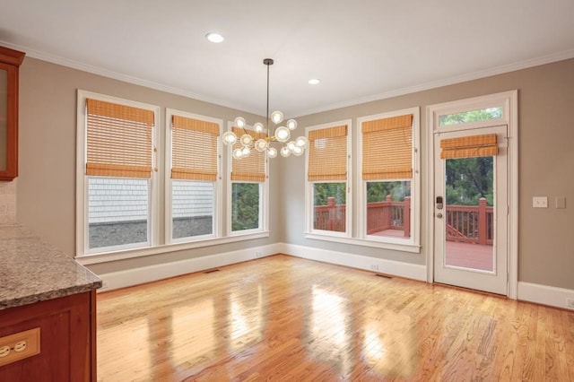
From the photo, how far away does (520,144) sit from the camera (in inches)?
145

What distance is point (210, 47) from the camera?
129 inches

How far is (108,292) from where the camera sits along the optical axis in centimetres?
385

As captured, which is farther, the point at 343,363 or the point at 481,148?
the point at 481,148

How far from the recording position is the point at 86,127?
380 cm

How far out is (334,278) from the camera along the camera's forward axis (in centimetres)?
459

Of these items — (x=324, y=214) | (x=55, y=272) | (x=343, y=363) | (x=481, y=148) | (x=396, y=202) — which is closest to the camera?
(x=55, y=272)

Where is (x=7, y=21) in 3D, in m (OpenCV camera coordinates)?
(-2.59, -1.57, 2.78)

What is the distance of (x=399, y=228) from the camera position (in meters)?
4.74

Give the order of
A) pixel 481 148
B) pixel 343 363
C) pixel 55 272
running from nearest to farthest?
pixel 55 272
pixel 343 363
pixel 481 148

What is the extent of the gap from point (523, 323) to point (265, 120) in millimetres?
4964

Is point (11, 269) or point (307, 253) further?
point (307, 253)

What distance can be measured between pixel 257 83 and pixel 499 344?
410 cm

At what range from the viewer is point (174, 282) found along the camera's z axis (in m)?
4.35

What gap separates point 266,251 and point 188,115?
2964 mm

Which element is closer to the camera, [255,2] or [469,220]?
[255,2]

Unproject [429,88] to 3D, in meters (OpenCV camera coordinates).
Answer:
(2.07, -1.50, 4.38)

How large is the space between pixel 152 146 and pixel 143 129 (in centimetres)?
26

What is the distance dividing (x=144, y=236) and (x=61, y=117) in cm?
184

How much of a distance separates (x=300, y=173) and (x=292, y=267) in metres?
1.87

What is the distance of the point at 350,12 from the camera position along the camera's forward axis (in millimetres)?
2643

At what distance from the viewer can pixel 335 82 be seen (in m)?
4.33

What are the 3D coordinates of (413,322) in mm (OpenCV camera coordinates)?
(1277, 1331, 3045)
